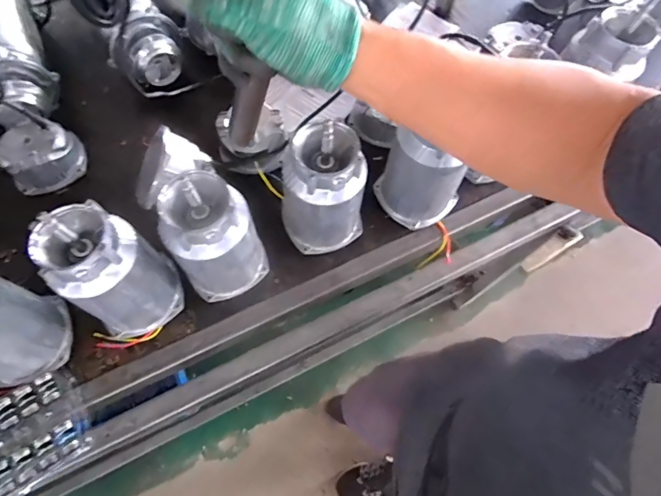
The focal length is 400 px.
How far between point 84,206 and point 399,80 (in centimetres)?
40.8

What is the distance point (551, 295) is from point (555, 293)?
15 mm

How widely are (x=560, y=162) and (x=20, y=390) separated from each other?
740mm

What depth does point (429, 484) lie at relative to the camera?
410mm

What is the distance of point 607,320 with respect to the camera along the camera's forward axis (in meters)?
1.277

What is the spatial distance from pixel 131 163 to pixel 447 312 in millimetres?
1117

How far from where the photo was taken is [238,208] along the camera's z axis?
1.777ft

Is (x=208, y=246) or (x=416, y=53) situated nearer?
(x=416, y=53)

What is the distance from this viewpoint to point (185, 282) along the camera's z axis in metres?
0.657

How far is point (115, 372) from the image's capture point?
2.030 ft

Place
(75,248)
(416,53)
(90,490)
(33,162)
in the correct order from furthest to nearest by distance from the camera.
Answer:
(90,490) → (33,162) → (75,248) → (416,53)

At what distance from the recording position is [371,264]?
720mm

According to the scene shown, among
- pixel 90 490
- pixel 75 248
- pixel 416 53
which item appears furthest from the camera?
pixel 90 490

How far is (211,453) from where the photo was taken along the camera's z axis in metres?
1.301

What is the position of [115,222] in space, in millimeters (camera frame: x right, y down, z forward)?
(-292, -34, 536)

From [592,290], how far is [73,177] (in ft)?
4.623

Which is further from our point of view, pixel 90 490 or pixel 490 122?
pixel 90 490

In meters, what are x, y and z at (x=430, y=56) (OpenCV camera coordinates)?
(0.073, -0.141, 0.300)

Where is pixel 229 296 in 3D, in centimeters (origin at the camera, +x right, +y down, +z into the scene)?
(-17.1, 8.2, 67.2)

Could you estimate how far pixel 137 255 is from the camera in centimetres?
52.9

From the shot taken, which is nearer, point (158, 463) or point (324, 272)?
point (324, 272)

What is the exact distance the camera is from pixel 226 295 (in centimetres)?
67.1

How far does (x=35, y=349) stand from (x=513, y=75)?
679 mm
